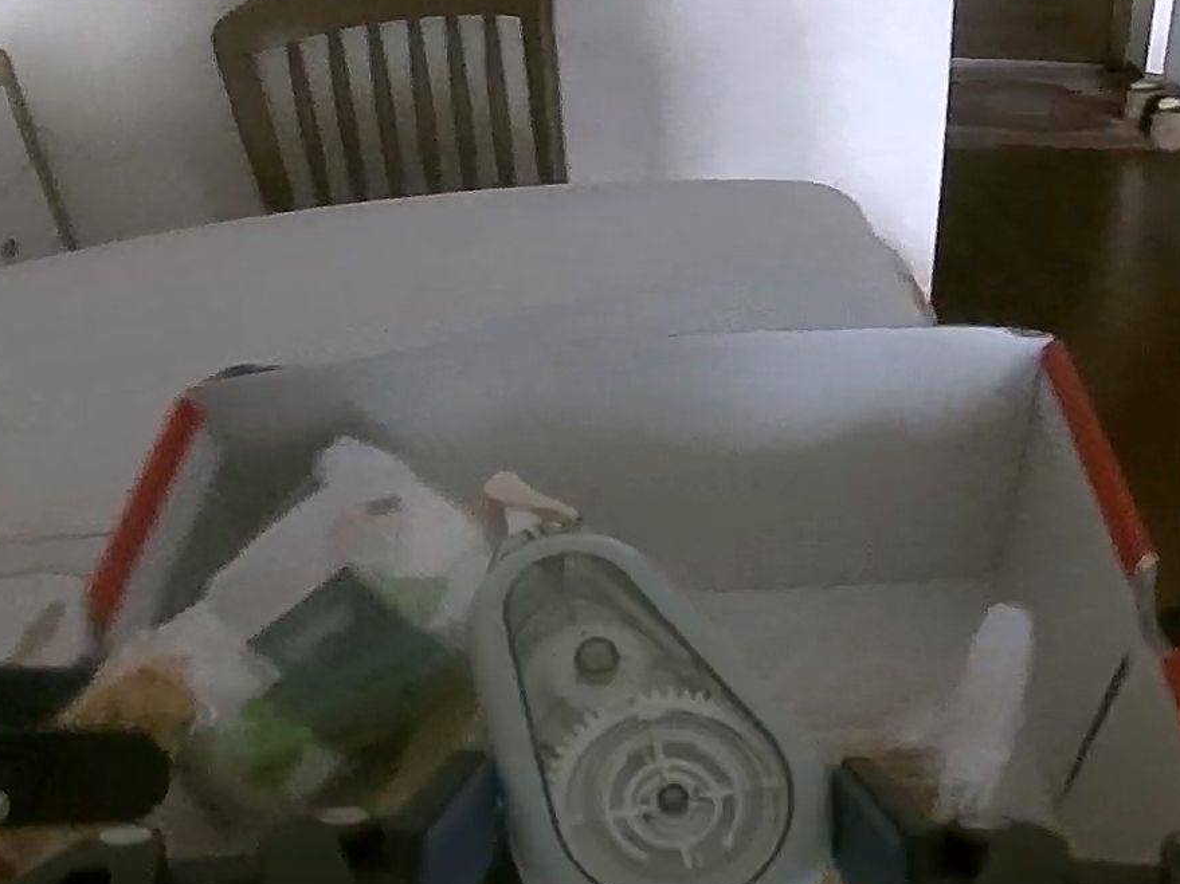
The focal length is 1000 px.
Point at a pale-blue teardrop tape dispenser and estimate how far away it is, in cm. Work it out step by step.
Pixel: (645, 741)
Opposite edges: (513, 858), (733, 660)
Size in pixels = √((733 − 513)² + (858 − 660)²) = 296 px
True size ≈ 4.4 cm
Depth = focal length × true size / size in pixels = 1000 × 4.4 / 296 = 14.9 cm
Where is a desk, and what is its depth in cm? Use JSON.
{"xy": [423, 258], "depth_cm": 55.2}
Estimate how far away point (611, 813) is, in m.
0.141
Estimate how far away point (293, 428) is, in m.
0.308
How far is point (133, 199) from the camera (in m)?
1.246
